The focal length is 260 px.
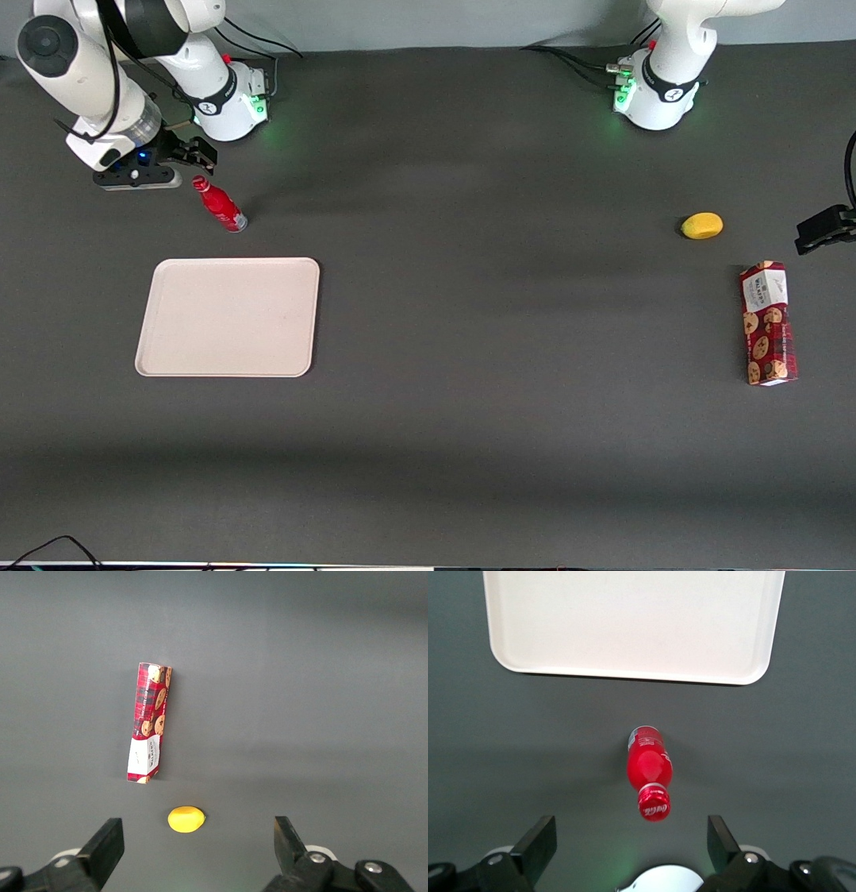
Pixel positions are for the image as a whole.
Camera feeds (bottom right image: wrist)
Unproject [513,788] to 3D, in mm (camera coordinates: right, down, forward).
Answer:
(-207, 90, 404)

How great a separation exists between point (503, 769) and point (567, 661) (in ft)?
0.638

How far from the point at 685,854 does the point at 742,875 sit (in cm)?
41.2

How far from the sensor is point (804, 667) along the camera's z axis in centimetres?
38.0

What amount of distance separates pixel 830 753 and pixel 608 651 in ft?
1.290

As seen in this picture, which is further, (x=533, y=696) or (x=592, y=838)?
(x=592, y=838)

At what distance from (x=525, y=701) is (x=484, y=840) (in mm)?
251

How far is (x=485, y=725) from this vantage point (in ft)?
1.227

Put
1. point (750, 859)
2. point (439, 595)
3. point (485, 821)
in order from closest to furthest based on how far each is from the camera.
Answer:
1. point (750, 859)
2. point (439, 595)
3. point (485, 821)

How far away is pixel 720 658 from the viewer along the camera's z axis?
36.9 centimetres

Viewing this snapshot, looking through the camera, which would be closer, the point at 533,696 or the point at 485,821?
the point at 533,696

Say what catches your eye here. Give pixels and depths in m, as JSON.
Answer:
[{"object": "bottle", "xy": [649, 769], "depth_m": 0.256}, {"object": "tray", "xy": [629, 624], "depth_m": 0.349}]

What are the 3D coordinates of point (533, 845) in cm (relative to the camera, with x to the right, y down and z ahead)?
(-5.0, 5.1, 11.4)

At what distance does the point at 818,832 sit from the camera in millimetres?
464

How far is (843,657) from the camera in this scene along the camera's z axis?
14.92 inches

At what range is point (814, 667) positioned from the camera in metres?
0.380

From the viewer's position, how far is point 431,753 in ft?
1.245

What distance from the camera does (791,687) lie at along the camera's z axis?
38.7 centimetres
